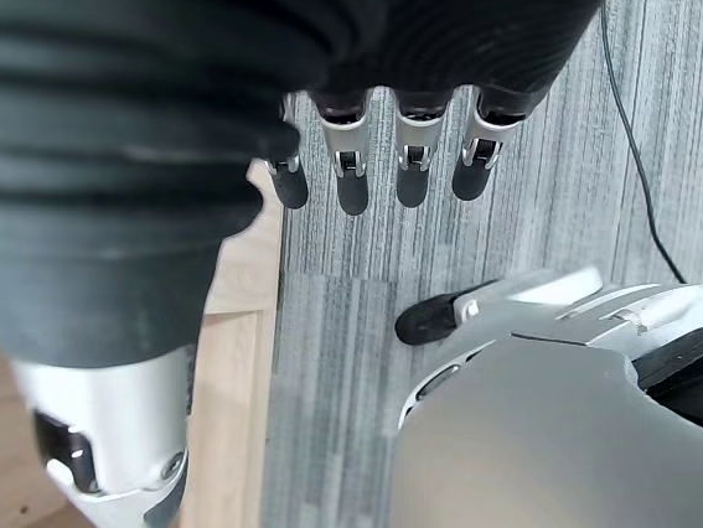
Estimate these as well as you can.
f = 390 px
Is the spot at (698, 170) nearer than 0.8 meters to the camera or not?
Yes
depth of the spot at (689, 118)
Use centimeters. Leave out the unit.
56.1
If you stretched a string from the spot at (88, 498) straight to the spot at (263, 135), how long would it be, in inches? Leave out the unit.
2.9
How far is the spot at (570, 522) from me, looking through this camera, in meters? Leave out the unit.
0.101
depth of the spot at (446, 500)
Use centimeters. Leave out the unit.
12.7
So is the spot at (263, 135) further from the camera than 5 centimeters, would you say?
Yes
